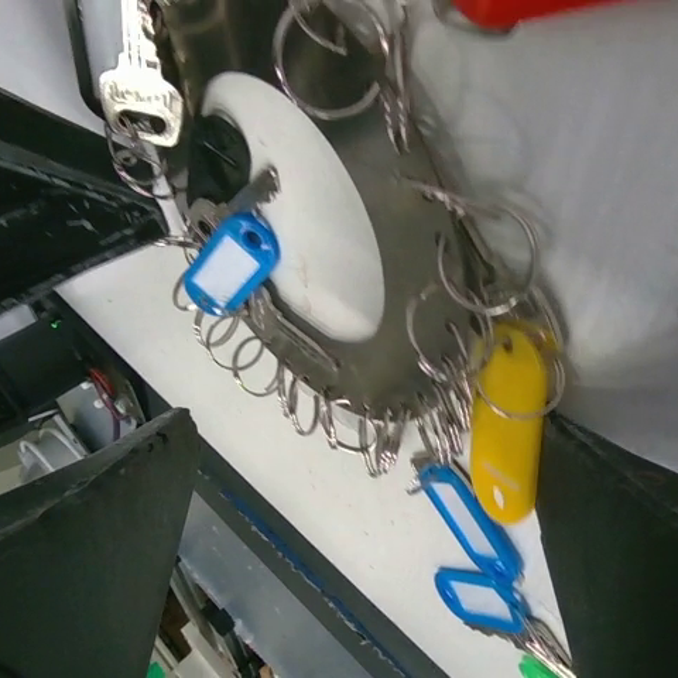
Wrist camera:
With the camera turned upside down around its lens axis, which side of the blue tag at [235, 264] would the yellow tag at [513, 380] be on, right or left?
Left
First claim: the blue tag at [235, 264] is not nearer the camera than the yellow tag at [513, 380]. Second claim: the yellow tag at [513, 380] is not nearer the camera than the blue tag at [235, 264]. Which is mistaken, the first claim or the second claim?
The second claim
A sideways reach starts at the yellow tag at [513, 380] and ends at the blue tag at [235, 264]. Which image direction is that, left or right?
Left
